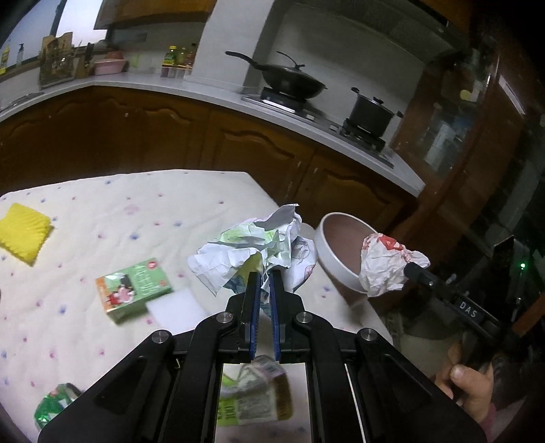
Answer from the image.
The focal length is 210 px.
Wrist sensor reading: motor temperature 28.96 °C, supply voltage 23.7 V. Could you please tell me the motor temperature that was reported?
28.96 °C
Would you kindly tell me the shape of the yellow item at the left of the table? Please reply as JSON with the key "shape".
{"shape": "roughly rectangular"}
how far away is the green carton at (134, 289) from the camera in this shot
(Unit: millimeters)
192
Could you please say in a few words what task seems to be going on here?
Clearing rubbish off a table
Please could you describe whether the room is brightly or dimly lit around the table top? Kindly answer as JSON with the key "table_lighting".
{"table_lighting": "bright"}
